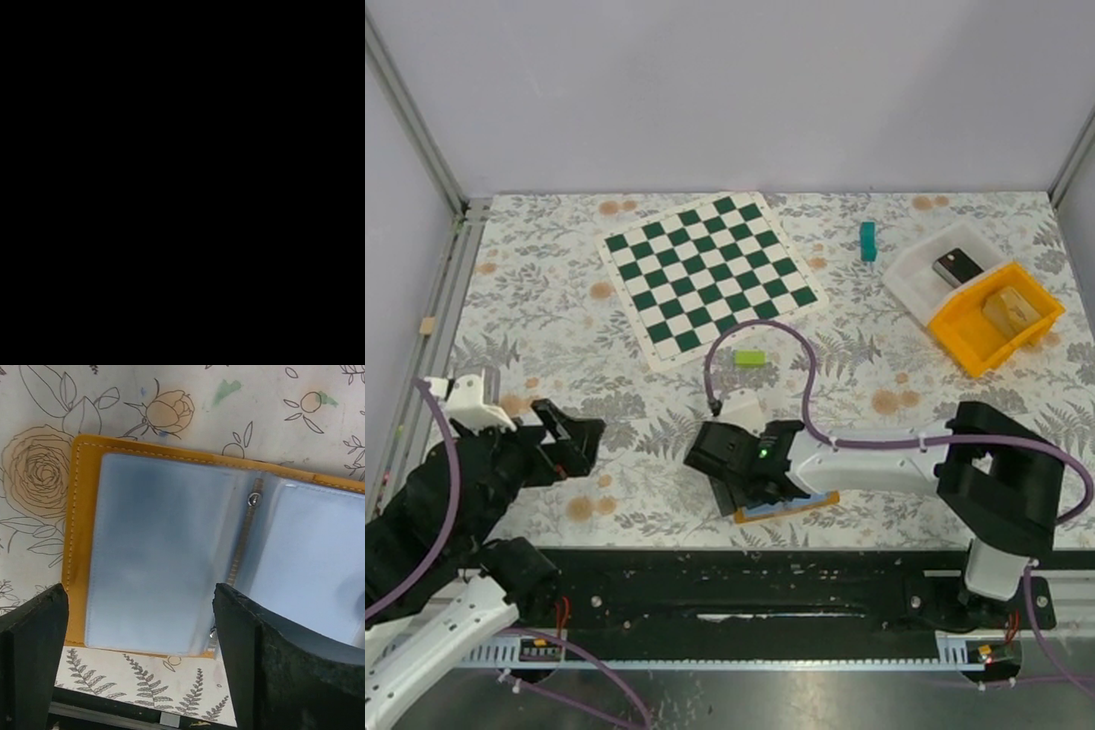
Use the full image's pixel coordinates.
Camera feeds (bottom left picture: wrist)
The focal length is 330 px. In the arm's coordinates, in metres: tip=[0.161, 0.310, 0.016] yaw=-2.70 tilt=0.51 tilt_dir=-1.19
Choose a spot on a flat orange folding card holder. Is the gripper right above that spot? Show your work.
Flat orange folding card holder: at (78, 556)
Where the gripper would land: (140, 589)
Offset right in the picture ≈ -0.028 m
Offset up in the picture ≈ 0.014 m
Picture right, in the arm's axes = (cos(yaw), sin(yaw)) = (cos(-2.70), sin(-2.70)) = (-0.904, -0.427)
Picture up, in the arm's axes = (-sin(yaw), cos(yaw)) = (0.427, -0.904)
Move = offset right × picture right + offset up × picture up = -0.028 × (-0.904, -0.427) + 0.014 × (0.427, -0.904) = (0.031, -0.001) m
Goal = tip + move = (0.161, 0.310) + (0.031, -0.001) = (0.192, 0.309) m
Distance to move = √(0.031² + (-0.001)²) = 0.031 m
Lined up (within 0.02 m)? 0.031 ≥ 0.02, so no
